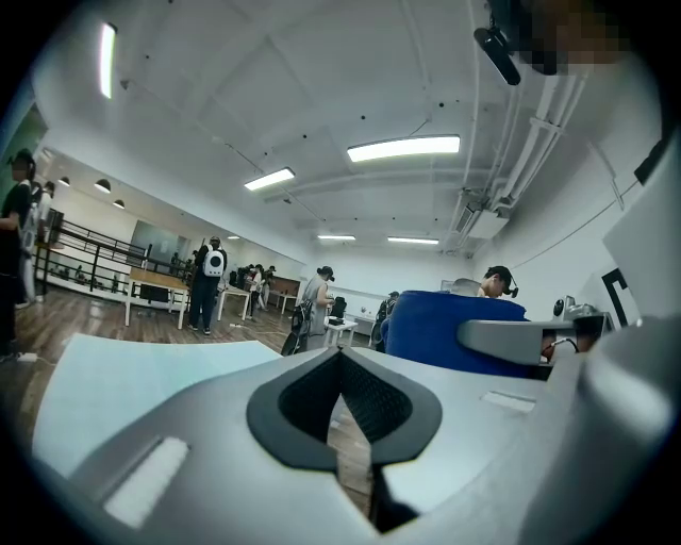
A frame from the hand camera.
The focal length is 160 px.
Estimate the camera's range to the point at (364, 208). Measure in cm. It's 392.1cm away.
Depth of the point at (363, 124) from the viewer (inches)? Around 75.3in.
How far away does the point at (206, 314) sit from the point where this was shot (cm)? Approximately 235.4cm.
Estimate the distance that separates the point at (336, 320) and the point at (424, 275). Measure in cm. Estimated: 359.1cm.
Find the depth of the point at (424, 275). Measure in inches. Estimated at 188.9in.
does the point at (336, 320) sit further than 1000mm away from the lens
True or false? True.
